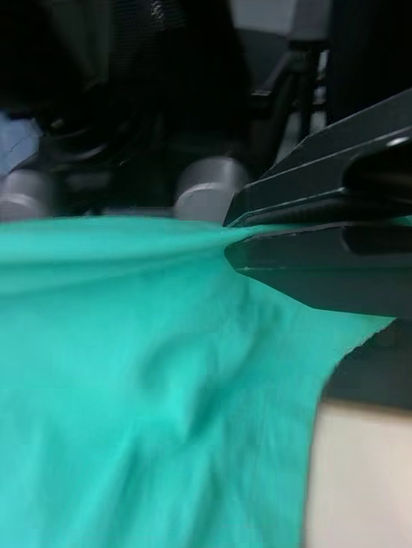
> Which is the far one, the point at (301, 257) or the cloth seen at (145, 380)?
the cloth seen at (145, 380)
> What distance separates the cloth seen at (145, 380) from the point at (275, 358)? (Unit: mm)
approx. 41 millimetres
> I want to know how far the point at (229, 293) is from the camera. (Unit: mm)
approx. 98 millimetres
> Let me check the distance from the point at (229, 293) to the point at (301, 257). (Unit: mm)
approx. 38 millimetres
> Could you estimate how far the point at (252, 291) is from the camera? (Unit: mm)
approx. 99 millimetres
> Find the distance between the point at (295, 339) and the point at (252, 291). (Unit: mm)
approx. 21 millimetres
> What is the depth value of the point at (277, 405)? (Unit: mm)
approx. 110 millimetres
